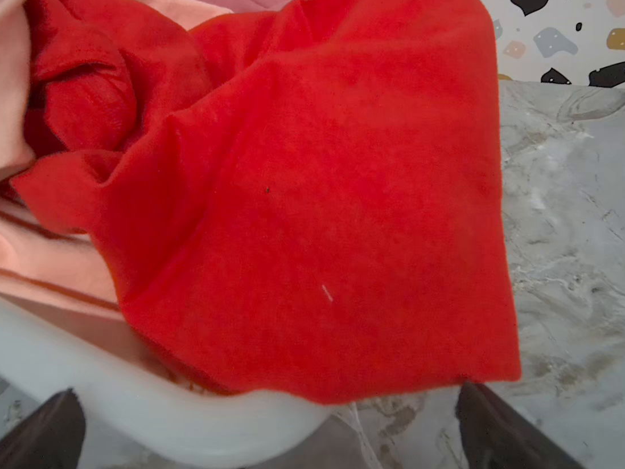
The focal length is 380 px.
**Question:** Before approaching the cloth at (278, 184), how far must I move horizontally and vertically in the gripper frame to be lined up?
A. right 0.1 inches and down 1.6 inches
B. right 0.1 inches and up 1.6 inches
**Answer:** B

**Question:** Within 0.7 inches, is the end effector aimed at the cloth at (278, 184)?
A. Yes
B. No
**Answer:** B

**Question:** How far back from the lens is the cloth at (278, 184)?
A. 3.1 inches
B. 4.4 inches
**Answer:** B

